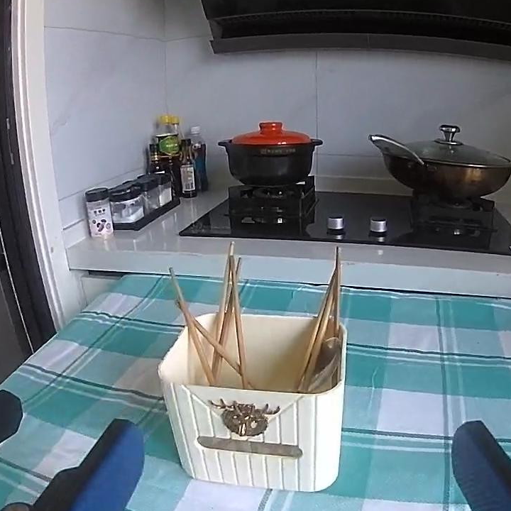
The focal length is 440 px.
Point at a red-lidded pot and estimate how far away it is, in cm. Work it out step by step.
Pixel: (270, 155)
Edge pixels: (226, 153), (314, 153)
Span in pixels = 314 − 226 = 88 px
Actual span ≈ 20.5 cm
Distance from the camera = focal length × actual span ÷ span in pixels = 440 × 20.5 ÷ 88 = 102.5 cm
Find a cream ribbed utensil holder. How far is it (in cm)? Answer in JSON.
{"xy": [261, 426], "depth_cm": 35.4}
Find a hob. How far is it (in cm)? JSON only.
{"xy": [355, 224], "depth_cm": 94.5}
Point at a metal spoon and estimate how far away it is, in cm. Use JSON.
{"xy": [327, 356], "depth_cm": 41.5}
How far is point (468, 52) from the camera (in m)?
0.955
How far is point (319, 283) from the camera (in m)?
0.788
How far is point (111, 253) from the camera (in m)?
0.855
